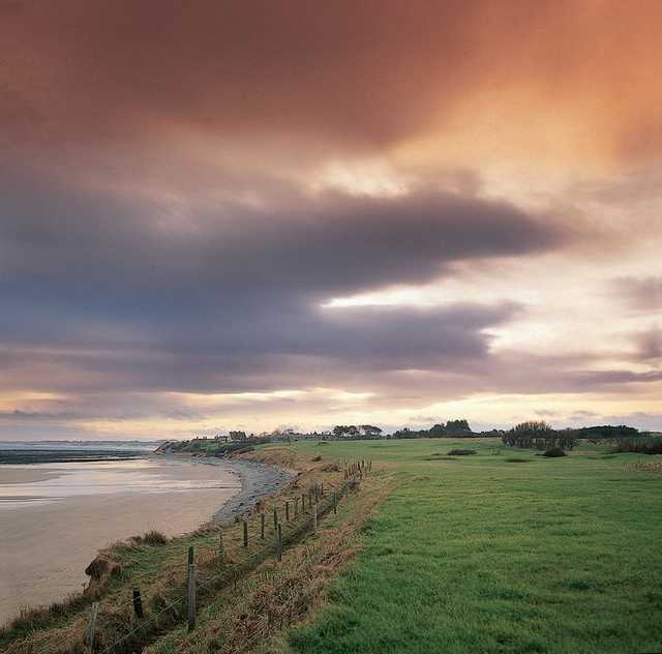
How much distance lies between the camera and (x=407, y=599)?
51.9ft

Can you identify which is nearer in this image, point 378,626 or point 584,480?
point 378,626

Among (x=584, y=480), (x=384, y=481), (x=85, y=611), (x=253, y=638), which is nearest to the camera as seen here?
(x=253, y=638)

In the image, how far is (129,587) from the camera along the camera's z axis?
26156mm

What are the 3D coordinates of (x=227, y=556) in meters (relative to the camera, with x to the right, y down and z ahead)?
(-5.83, 12.86, 29.44)

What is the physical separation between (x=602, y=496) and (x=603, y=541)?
15216 millimetres

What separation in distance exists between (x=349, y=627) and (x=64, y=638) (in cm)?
1204

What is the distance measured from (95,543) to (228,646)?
27.5 m

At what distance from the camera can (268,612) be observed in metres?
16.9

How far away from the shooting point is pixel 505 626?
521 inches

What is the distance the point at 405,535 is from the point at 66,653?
14.5 metres

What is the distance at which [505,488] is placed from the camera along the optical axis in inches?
1624

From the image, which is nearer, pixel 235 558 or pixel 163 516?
pixel 235 558

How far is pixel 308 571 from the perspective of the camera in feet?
68.4

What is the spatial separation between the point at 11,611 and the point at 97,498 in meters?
46.1

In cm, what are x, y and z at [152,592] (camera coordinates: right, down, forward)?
(-811, 1206, 2384)

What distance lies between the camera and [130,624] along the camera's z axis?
20.4 metres

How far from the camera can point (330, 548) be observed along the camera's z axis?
25750 mm

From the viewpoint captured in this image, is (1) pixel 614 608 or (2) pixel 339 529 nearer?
(1) pixel 614 608

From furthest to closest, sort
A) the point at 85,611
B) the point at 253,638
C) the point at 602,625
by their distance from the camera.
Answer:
1. the point at 85,611
2. the point at 253,638
3. the point at 602,625

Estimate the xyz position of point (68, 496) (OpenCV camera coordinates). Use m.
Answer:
(-34.93, 22.53, 69.88)

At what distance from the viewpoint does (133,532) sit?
4256 cm

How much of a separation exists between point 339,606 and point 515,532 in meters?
12.5
